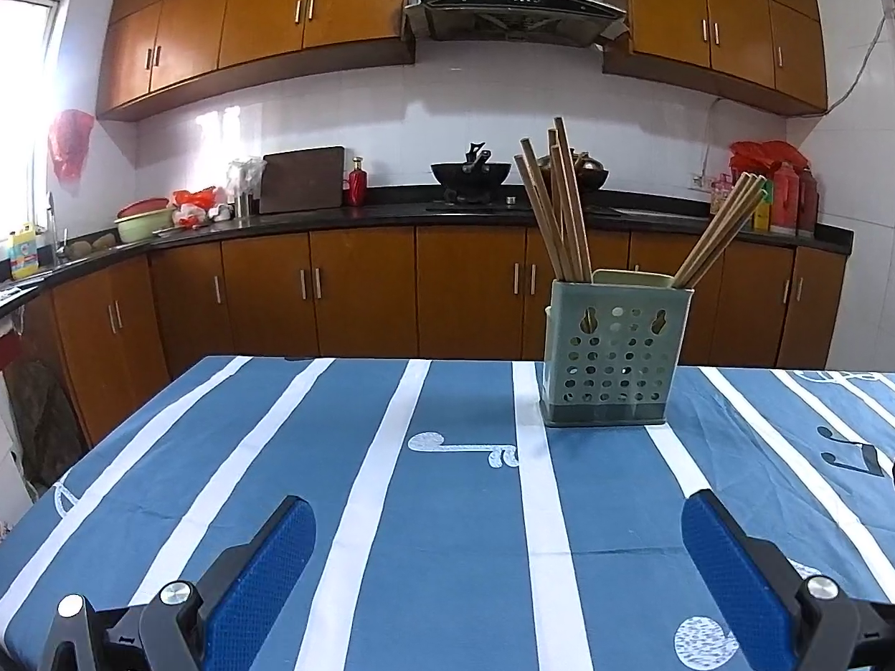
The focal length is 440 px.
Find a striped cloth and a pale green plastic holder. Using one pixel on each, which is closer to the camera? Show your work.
Striped cloth: at (498, 639), depth: about 20.7 cm
Pale green plastic holder: at (614, 335), depth: about 39.0 cm
Compare the depths: 20.7 < 39.0
Closer to the camera: striped cloth
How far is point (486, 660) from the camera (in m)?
0.195
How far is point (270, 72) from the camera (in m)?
1.442
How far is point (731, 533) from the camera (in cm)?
8.5
